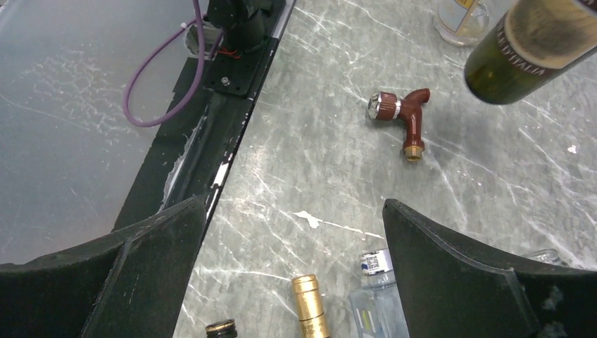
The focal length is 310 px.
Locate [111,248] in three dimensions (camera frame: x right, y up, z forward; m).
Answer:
(-0.053, -0.022, 0.083)

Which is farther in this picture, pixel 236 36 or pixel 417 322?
pixel 236 36

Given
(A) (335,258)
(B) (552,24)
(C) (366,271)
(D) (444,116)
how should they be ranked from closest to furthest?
(B) (552,24)
(C) (366,271)
(A) (335,258)
(D) (444,116)

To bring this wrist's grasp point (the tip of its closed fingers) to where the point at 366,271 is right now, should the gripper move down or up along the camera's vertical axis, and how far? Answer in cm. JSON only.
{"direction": "down", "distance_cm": 8.4}

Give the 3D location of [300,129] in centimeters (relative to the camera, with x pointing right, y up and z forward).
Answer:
(-0.5, 5.3, 43.2)

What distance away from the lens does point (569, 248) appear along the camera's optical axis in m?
0.361

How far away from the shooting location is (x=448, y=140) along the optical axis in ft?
1.358

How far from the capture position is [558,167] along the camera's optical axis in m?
0.393

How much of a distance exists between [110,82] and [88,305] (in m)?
0.502

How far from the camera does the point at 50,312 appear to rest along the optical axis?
2.38 inches

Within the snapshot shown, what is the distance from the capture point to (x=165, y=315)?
109 mm

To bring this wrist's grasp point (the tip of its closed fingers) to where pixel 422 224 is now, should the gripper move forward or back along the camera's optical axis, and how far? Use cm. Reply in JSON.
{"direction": "back", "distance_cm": 4.5}

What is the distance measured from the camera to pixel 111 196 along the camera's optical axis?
41.0 cm

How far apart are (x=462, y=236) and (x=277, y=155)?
34.0 centimetres

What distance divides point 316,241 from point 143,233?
0.300 metres

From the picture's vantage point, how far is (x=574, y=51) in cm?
23.6

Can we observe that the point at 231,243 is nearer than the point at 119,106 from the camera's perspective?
Yes

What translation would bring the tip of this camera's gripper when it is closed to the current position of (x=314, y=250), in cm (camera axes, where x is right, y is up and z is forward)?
(1.8, -8.3, 22.7)

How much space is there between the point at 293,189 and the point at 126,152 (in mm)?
246

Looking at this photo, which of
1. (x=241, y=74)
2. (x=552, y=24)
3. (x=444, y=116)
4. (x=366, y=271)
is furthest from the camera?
(x=241, y=74)

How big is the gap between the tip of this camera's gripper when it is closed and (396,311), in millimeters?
191

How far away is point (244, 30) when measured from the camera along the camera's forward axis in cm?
42.2

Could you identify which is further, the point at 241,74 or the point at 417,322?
the point at 241,74

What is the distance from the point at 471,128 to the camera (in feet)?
1.370

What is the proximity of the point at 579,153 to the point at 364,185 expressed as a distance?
0.287 meters

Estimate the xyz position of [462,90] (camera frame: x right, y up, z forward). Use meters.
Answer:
(0.228, 0.111, 0.438)

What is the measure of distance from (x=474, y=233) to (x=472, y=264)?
1.151 ft
